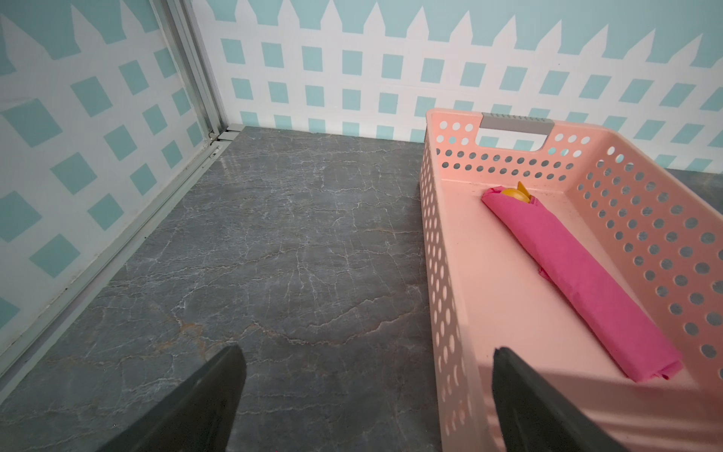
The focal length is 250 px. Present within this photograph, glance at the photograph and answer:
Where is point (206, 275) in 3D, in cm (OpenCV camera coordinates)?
(-14.2, 4.8, 22.4)

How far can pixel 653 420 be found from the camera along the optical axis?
166mm

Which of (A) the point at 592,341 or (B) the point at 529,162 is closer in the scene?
(A) the point at 592,341

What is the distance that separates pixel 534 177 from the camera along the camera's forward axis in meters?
0.32

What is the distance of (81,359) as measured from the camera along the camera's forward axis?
17.5 cm

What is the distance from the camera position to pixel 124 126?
302 mm

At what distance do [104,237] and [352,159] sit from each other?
0.31 metres

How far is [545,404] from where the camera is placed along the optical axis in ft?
0.22

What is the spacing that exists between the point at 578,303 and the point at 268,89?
0.47 meters

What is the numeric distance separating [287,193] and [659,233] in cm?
36.3

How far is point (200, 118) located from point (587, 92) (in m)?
0.60

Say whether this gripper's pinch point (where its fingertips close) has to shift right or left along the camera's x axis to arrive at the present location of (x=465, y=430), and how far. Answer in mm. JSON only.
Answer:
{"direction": "right", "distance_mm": 43}

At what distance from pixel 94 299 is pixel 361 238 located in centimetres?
22.6

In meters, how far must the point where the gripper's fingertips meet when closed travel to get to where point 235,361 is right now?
0.05

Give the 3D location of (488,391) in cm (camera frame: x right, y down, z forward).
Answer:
(8.1, 10.8, 16.9)

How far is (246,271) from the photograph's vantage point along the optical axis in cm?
22.9

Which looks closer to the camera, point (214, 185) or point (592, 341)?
point (592, 341)

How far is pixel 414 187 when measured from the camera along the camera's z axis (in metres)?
0.32

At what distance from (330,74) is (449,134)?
8.39 inches

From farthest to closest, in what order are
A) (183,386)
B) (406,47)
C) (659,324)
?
(406,47), (659,324), (183,386)

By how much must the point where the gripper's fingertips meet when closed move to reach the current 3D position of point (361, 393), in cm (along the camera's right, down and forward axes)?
(-0.3, 5.8, 7.4)

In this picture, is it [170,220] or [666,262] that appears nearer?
[666,262]

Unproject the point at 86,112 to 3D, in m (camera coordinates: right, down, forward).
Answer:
(-0.291, -0.102, 0.261)

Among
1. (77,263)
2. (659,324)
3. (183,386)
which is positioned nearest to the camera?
(183,386)

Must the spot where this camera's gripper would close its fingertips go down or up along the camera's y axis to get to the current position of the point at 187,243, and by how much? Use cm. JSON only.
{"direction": "up", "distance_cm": 2.8}

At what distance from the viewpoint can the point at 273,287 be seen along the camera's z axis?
21.9 cm

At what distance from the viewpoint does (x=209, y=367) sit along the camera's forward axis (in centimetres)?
7.9
